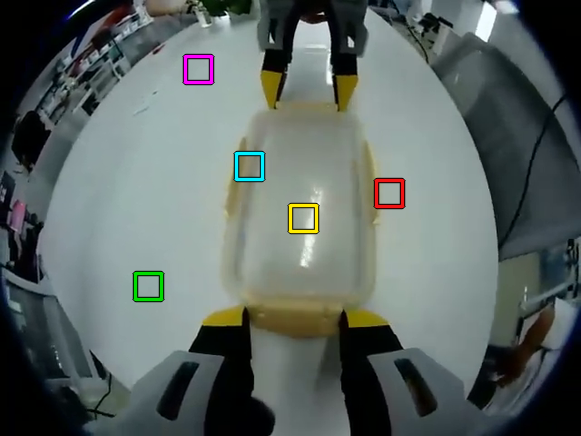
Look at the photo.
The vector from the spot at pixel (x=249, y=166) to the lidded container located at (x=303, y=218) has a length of eight centimetres.
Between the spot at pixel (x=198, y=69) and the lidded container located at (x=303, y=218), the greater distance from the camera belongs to the spot at pixel (x=198, y=69).
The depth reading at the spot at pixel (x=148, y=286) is fifteen centimetres.
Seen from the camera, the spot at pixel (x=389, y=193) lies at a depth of sixteen centimetres.
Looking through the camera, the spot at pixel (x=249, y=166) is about eighteen centimetres away.
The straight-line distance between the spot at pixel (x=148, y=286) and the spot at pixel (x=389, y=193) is twenty-six centimetres.
